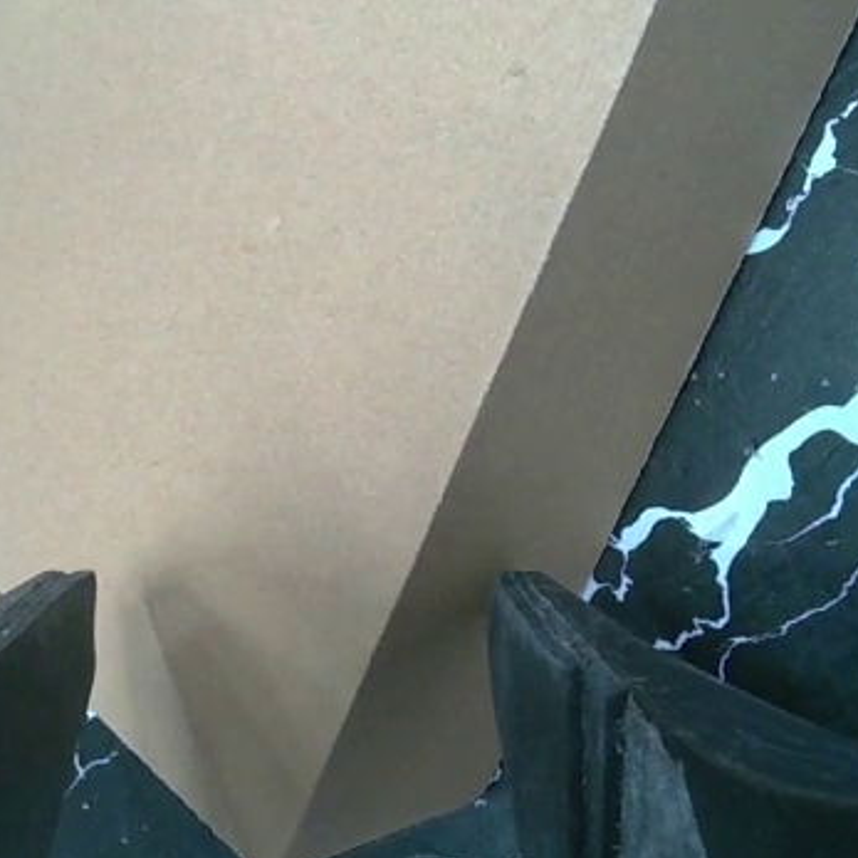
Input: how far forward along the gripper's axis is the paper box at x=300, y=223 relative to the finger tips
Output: 4.0 cm.
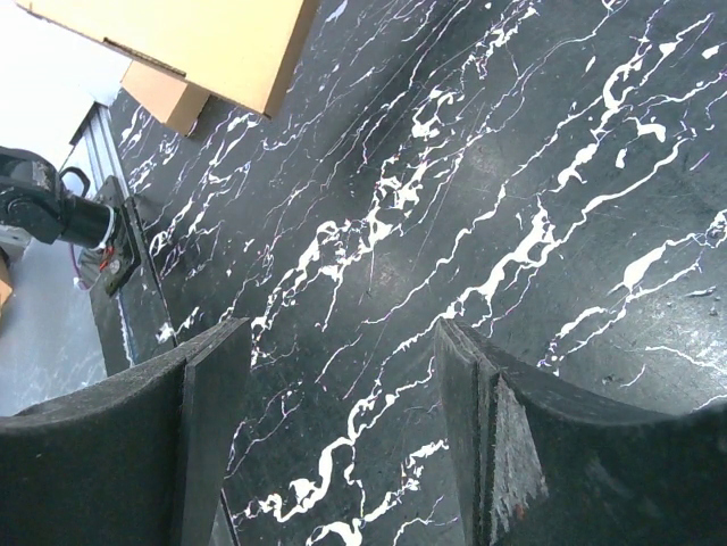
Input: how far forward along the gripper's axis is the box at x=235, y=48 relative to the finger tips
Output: 25.5 cm.
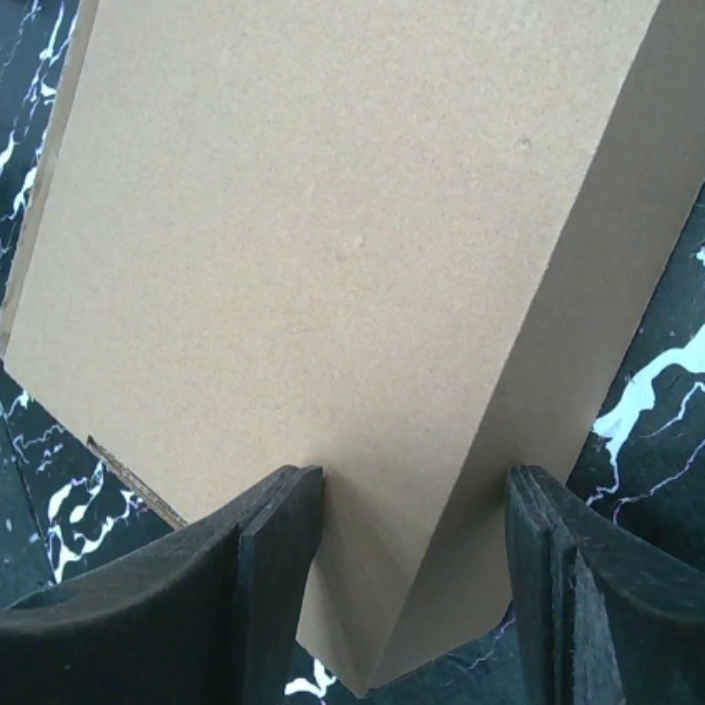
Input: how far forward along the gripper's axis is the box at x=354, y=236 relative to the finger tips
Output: 3.7 cm.
